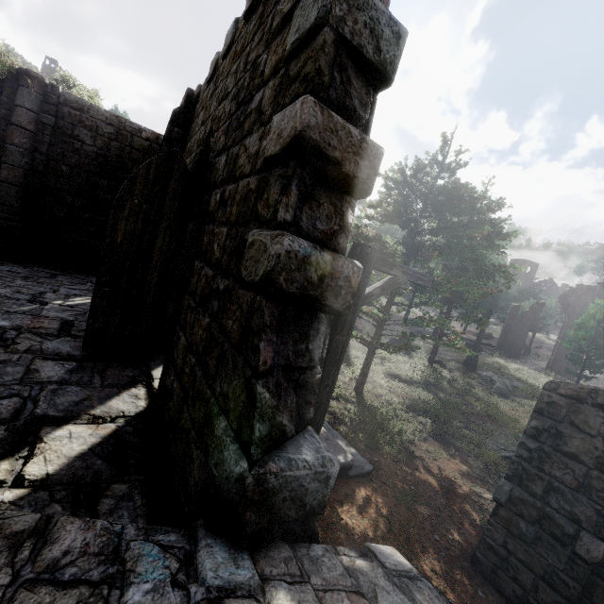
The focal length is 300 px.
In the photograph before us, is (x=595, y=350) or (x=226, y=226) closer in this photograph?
(x=226, y=226)

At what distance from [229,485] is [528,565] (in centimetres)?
608

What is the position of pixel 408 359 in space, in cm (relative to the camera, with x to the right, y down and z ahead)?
(719, 386, 2044)

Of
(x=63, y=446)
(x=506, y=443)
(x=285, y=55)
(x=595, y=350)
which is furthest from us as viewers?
(x=595, y=350)

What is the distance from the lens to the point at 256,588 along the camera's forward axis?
148 cm

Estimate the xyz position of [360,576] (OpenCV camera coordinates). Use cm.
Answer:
(37, 172, 189)

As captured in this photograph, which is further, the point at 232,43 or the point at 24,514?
the point at 232,43

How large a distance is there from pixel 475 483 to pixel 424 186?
30.6ft

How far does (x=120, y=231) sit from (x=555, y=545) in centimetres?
855

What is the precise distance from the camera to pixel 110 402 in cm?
414

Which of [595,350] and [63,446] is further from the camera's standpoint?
[595,350]

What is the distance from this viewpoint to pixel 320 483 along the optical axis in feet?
6.80

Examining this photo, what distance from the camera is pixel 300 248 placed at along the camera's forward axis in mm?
2031

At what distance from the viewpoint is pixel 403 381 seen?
15.3 meters

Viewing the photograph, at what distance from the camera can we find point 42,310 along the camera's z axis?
6.48 m

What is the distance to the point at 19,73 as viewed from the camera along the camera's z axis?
31.2ft

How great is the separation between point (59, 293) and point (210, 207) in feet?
22.0

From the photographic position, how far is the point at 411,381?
15.4 metres

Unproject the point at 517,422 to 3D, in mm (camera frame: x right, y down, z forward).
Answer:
(10081, 5625, 14117)

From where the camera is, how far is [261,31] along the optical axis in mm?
3475

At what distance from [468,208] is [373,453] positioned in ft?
28.5

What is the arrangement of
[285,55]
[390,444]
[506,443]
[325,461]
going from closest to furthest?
[325,461], [285,55], [390,444], [506,443]

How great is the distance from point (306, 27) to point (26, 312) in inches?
283
